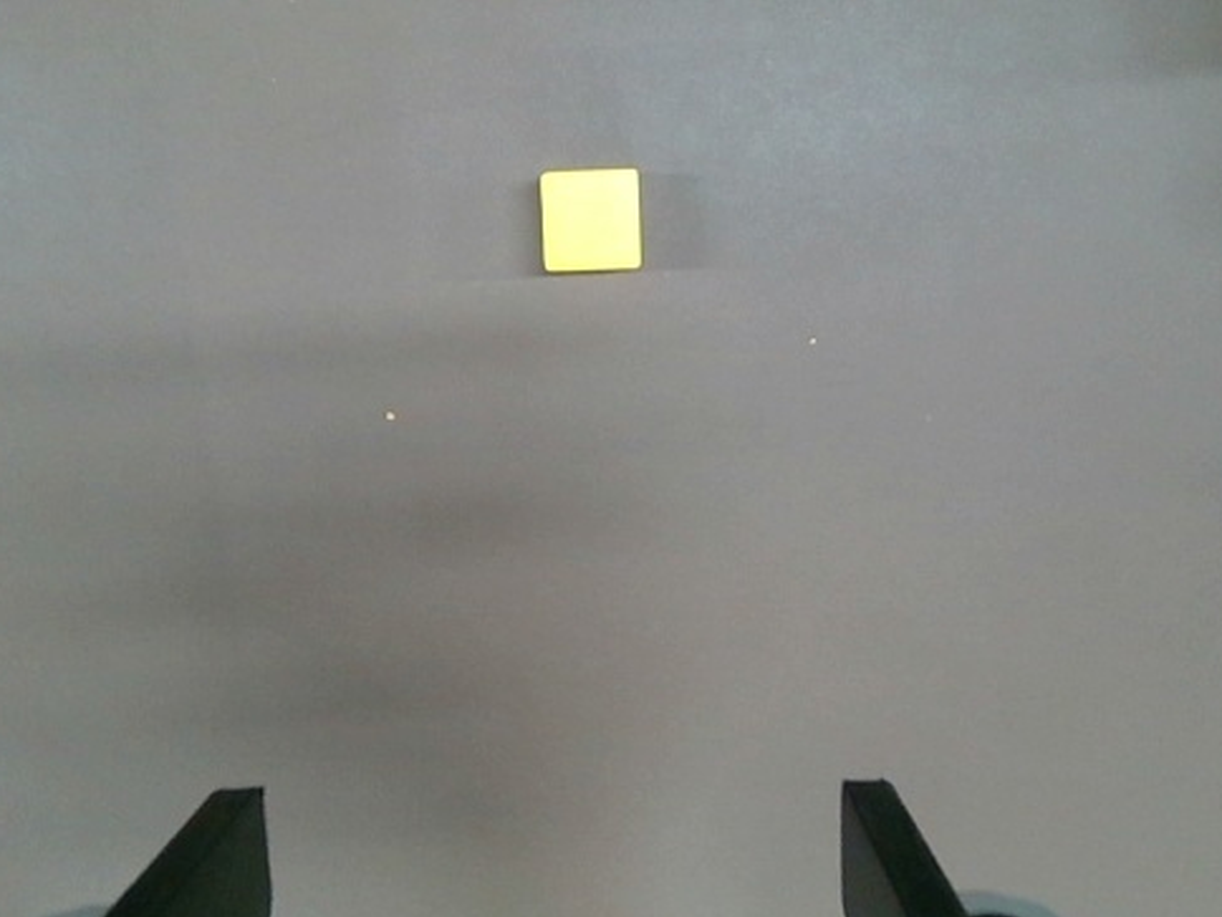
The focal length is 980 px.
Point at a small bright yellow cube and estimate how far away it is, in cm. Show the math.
Position in the image: (589, 203)
Opposite edges: (590, 170), (590, 271)
Size in the image = 271 - 170 = 101 px
Physical size ≈ 5.1 cm
Depth = focal length × physical size / size in the image = 980 × 5.1 / 101 = 49.5 cm
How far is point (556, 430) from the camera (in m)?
0.567
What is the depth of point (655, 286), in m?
0.547
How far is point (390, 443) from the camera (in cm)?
57.1
